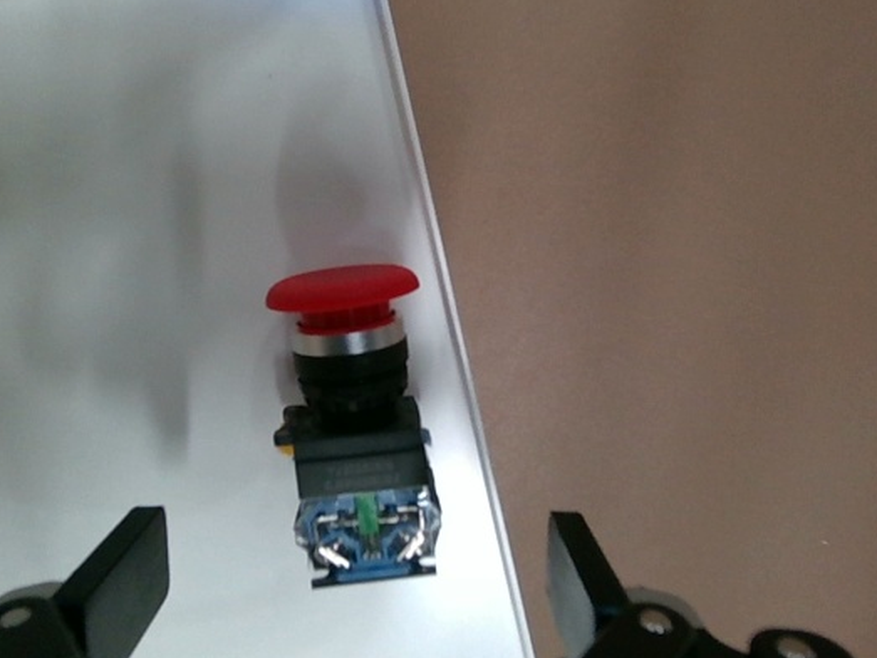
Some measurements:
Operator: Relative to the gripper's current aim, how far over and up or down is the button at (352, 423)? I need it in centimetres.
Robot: left 0.2 centimetres, up 2.7 centimetres
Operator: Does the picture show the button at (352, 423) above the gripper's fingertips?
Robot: yes
